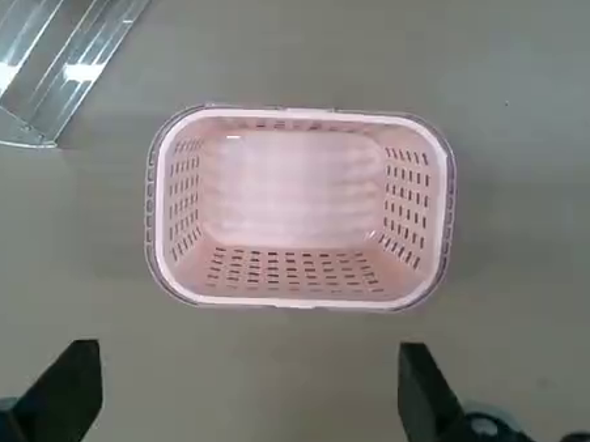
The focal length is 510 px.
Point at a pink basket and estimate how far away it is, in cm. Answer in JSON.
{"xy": [301, 209], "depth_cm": 66.7}
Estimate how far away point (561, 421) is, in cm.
71.8
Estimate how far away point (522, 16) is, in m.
0.65
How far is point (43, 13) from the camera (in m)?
0.62
